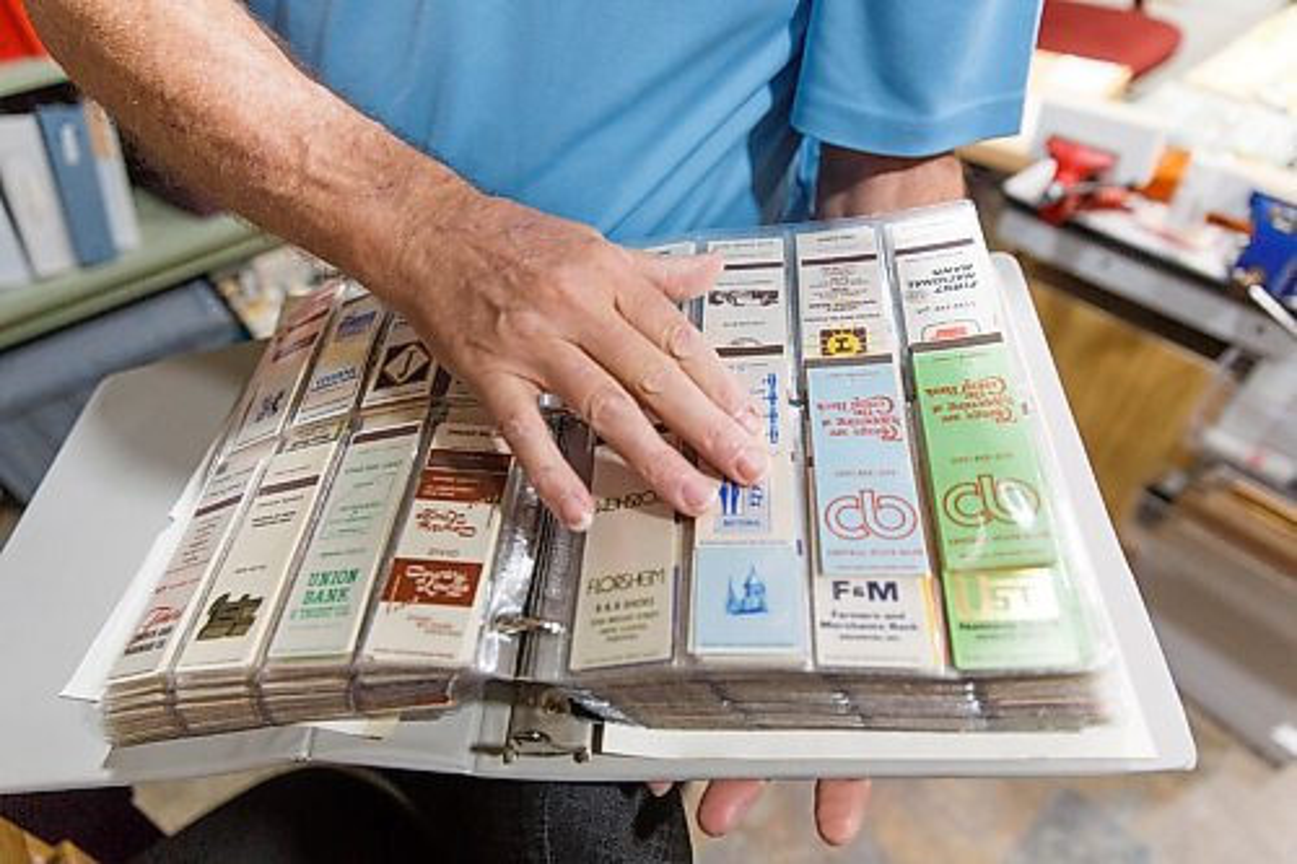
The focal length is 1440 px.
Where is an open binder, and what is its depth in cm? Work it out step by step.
Location: (660, 608)
Edge pixels: (123, 600), (1103, 522)
Apparent span = sqrt((1103 - 123)^2 + (600 - 522)^2) = 983 px
Real span: about 42.0 cm
Depth = focal length * real span / apparent span = 1440 * 42.0 / 983 = 61.5 cm
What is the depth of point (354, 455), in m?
0.674
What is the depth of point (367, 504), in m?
0.645
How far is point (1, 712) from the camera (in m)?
0.653
